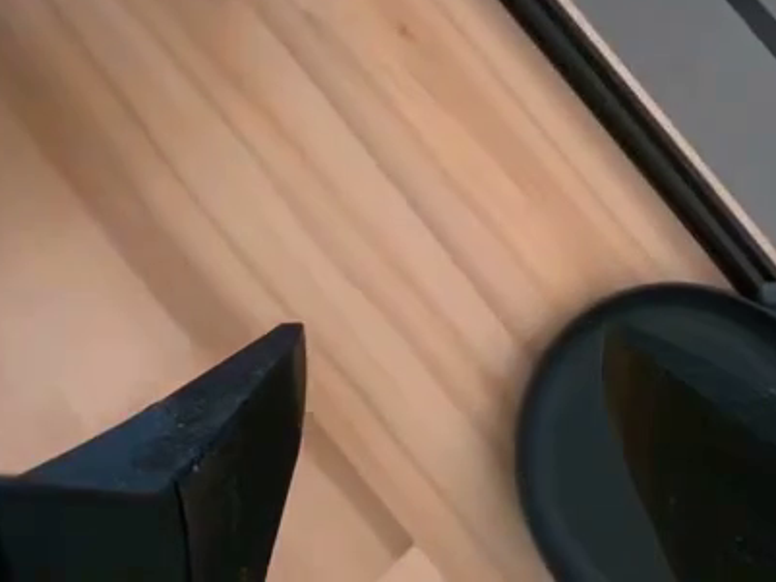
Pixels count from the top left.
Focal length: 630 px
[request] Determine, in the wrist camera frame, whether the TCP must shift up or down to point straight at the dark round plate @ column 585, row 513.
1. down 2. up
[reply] 1
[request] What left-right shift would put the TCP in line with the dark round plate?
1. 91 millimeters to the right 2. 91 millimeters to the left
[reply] 1
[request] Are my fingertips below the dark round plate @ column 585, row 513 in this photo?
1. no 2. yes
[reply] 1
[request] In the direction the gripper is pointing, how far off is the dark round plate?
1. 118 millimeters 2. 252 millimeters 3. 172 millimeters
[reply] 3
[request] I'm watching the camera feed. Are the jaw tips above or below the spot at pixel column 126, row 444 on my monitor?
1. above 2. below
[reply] 1
